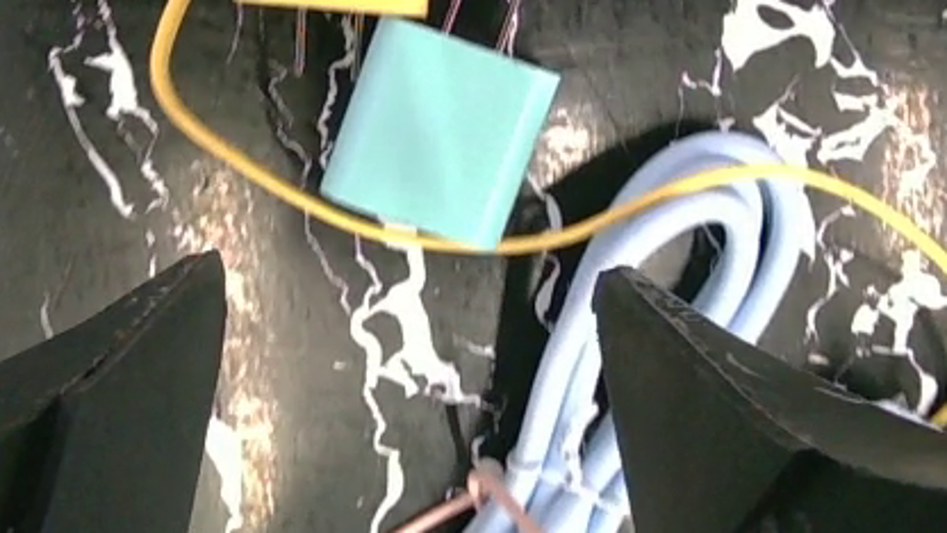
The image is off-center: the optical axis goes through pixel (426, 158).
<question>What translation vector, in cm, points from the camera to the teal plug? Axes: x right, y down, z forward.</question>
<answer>(0.5, -1.0, 19.5)</answer>
